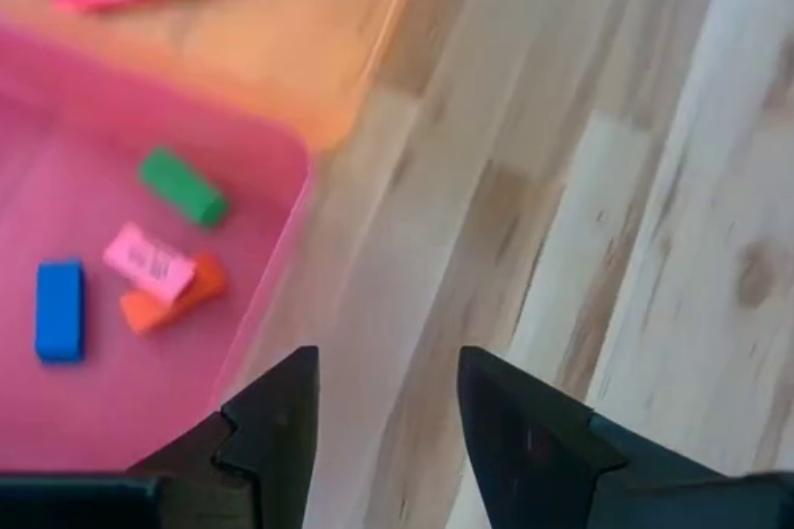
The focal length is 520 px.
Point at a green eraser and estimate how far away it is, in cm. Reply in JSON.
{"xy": [168, 175], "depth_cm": 26.0}
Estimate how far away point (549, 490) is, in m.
0.070
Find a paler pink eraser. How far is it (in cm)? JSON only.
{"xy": [141, 257], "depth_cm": 24.7}
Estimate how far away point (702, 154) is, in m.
0.275
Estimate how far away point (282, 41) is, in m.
0.281
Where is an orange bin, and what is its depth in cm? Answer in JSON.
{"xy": [278, 51], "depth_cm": 28.0}
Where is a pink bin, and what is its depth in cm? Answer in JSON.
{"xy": [3, 135], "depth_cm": 26.9}
